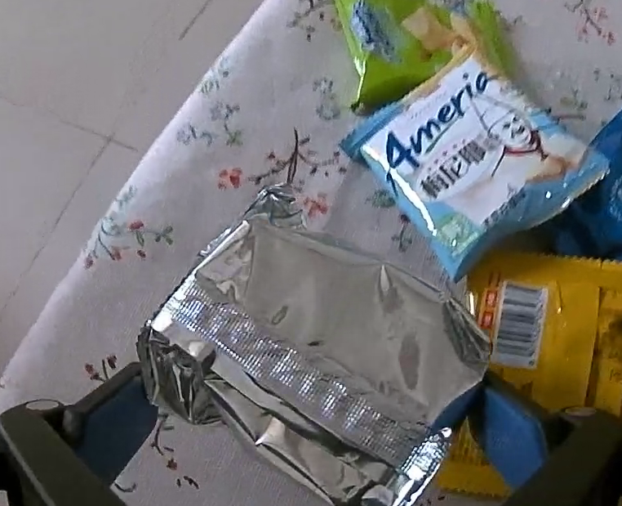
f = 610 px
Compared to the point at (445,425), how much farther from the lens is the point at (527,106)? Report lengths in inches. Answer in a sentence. The additional distance from the camera to the point at (527,106), beyond the point at (445,425), is 3.1 in.
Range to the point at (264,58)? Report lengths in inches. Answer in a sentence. In camera coordinates, the point at (264,58) has a depth of 10.2 in.
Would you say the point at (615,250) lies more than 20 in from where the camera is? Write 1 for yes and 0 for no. 0
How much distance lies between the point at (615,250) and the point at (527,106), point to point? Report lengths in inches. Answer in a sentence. The distance from the point at (615,250) to the point at (527,106) is 2.4 in.
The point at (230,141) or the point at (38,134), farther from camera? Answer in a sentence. For the point at (230,141) versus the point at (38,134), the deeper object is the point at (38,134).
